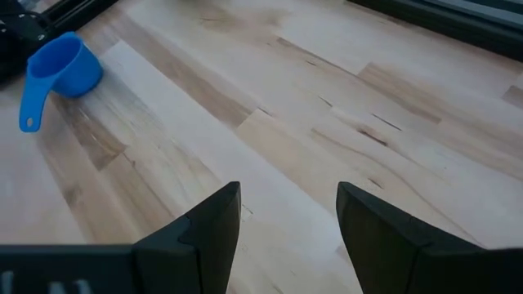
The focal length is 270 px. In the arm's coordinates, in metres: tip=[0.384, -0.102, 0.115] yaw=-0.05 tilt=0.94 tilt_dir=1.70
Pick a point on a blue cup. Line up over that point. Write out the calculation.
Blue cup: at (57, 69)
Going straight down, the gripper lands at: (315, 252)
Error right in the picture: about -0.310 m
Error up in the picture: about 0.231 m
Picture right, in the arm's axes = (cos(yaw), sin(yaw)) = (cos(-0.05), sin(-0.05)) = (0.999, -0.050)
Picture up, in the arm's axes = (-sin(yaw), cos(yaw)) = (0.050, 0.999)
Move = error right * picture right + error up * picture up = -0.310 * (0.999, -0.050) + 0.231 * (0.050, 0.999) = (-0.298, 0.246) m
Target = tip + move = (0.384, -0.102) + (-0.298, 0.246) = (0.086, 0.144) m
Length of the move = sqrt((-0.298)^2 + 0.246^2) = 0.386 m
Lined up before the move (within 0.02 m)? 0.386 >= 0.02, so no
